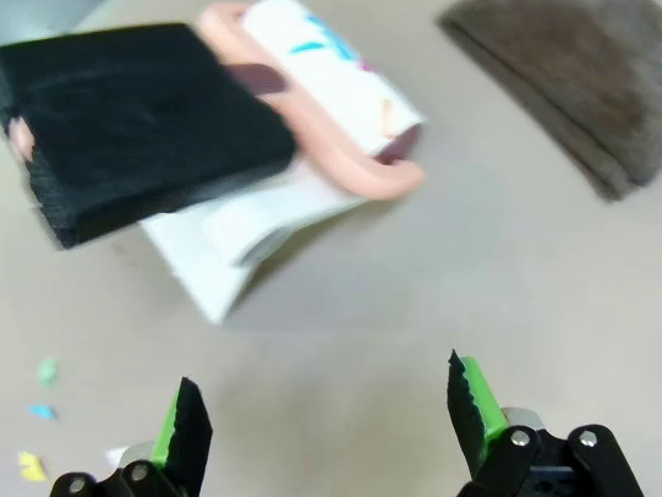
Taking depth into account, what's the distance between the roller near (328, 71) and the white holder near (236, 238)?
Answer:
about 0.087 m
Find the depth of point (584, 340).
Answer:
about 0.222 m
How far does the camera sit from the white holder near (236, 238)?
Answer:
about 0.151 m
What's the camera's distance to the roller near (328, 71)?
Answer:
about 0.184 m
